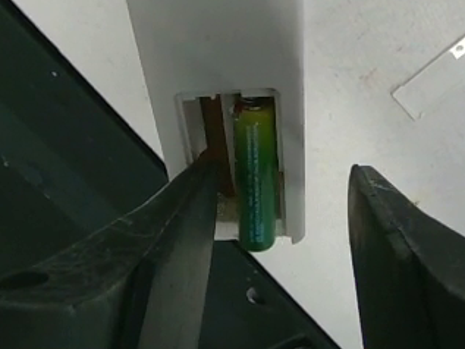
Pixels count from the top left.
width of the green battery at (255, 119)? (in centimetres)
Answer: 1.1 cm.
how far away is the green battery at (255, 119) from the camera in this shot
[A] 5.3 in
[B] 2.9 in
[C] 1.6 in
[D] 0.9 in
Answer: A
